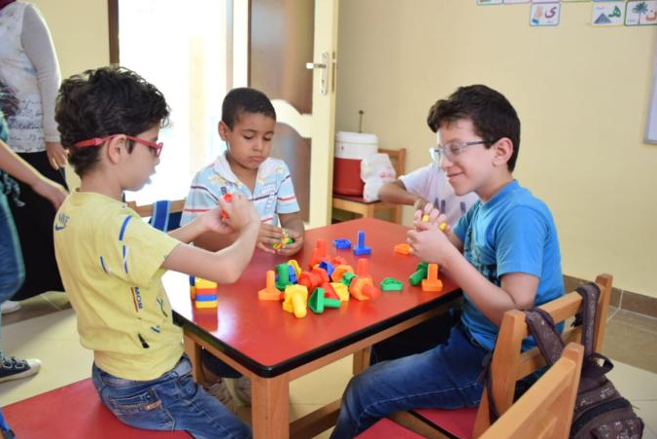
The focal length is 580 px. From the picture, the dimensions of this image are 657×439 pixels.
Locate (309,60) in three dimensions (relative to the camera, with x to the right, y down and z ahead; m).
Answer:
(-0.13, -1.08, 3.96)

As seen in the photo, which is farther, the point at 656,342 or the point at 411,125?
the point at 411,125

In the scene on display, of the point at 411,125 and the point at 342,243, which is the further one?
the point at 411,125

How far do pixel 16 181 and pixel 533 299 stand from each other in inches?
82.4

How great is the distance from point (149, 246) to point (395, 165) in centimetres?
314

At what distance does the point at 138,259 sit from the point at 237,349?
0.25 meters

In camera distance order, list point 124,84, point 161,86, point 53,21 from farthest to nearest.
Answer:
point 161,86 > point 53,21 > point 124,84

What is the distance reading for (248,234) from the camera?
122cm

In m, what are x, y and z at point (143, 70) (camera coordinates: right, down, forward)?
(-1.82, -1.46, 5.68)

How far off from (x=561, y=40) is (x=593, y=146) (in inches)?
24.5

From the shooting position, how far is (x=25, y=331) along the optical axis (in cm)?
272

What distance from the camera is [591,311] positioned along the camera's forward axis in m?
1.24

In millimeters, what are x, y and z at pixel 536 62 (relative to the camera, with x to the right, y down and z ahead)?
(1210, -908, 3357)

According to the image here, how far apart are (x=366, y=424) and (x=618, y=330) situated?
2043 mm

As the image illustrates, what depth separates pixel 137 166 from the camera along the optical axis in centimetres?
122

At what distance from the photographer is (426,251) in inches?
54.4

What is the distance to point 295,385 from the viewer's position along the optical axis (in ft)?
7.66

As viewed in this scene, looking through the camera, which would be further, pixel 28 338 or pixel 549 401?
pixel 28 338

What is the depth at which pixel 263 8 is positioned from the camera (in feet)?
13.3

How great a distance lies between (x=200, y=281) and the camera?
1.34 m

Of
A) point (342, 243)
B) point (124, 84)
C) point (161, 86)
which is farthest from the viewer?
point (161, 86)

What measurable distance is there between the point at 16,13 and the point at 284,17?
192 centimetres

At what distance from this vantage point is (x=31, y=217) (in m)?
2.81
